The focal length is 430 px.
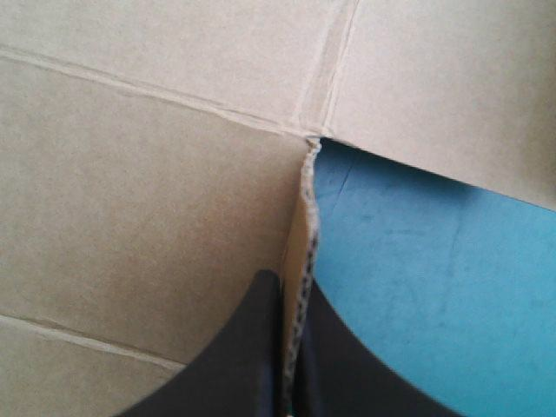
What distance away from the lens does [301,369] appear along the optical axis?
78 mm

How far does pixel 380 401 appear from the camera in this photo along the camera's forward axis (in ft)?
0.20

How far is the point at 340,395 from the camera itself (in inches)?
2.53

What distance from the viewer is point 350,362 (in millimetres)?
75

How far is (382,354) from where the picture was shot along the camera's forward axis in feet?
0.60

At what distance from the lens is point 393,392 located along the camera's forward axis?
65 mm

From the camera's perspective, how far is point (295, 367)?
0.273ft

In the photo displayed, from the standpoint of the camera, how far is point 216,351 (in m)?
0.08

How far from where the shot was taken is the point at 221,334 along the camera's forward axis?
8.5 centimetres
